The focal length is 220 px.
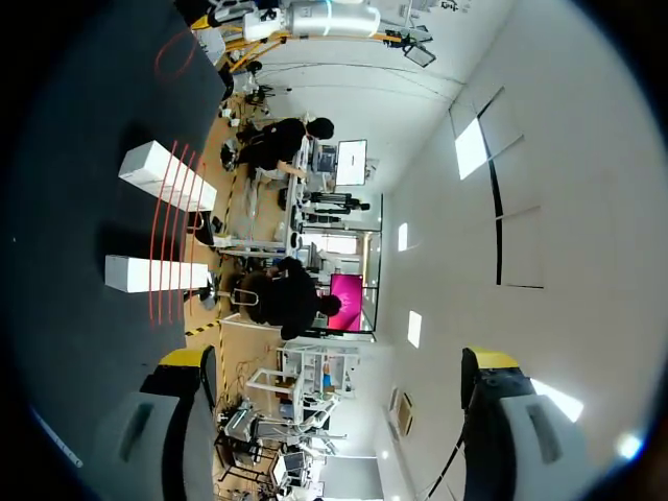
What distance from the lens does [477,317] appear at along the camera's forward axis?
1.849 metres

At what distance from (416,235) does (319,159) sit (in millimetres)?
2391

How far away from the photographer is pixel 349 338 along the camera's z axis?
5621 millimetres

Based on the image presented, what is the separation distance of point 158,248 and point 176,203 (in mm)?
134

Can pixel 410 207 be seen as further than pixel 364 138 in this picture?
Yes

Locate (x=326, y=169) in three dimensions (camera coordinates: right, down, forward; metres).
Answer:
(-0.164, -1.051, 2.549)

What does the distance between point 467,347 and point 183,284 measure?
248.8 cm

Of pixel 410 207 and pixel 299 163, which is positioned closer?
pixel 299 163

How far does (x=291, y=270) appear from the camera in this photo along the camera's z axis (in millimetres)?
1753

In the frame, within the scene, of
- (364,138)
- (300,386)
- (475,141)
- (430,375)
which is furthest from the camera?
(364,138)

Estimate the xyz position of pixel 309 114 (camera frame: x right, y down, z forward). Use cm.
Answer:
(-46.1, -216.4, 285.2)

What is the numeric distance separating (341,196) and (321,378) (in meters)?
3.820

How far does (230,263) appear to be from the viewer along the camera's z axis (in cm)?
227.9

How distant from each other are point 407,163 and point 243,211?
344.5 cm

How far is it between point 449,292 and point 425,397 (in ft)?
5.397

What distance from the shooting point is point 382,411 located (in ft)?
13.966

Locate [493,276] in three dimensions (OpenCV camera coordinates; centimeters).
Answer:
(142.6, 19.1, 167.7)

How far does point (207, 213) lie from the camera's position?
0.835m

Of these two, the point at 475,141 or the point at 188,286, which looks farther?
the point at 475,141

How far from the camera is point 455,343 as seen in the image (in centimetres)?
218.3

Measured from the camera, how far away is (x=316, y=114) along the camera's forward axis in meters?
2.860

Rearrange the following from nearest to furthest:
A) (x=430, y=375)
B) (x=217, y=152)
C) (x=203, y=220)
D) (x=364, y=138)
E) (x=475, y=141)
(x=203, y=220), (x=217, y=152), (x=475, y=141), (x=430, y=375), (x=364, y=138)

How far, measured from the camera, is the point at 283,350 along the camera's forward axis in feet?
13.834
